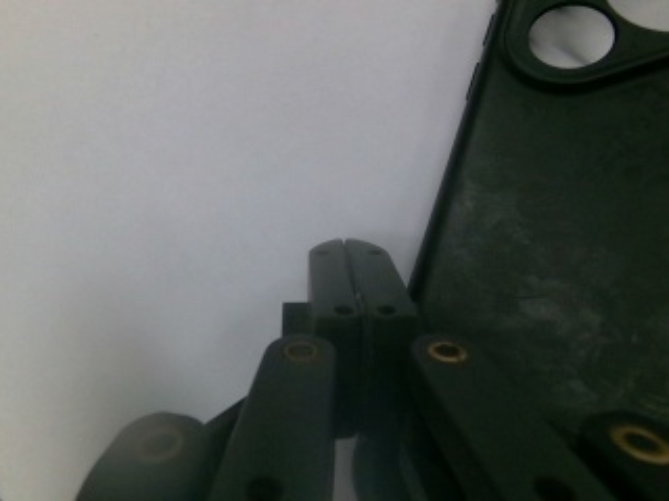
> What's the range from the camera to the surface at column 619, row 301?
0.085 m
> What's the range from the camera to the case @ column 594, row 259?
0.087 m
> What's the range from the camera to the surface at column 208, row 176?
0.133 m
> What's the range from the camera to the surface at column 226, row 259?
0.126 m
> What's the range from the camera to the surface at column 647, row 335?
0.083 m
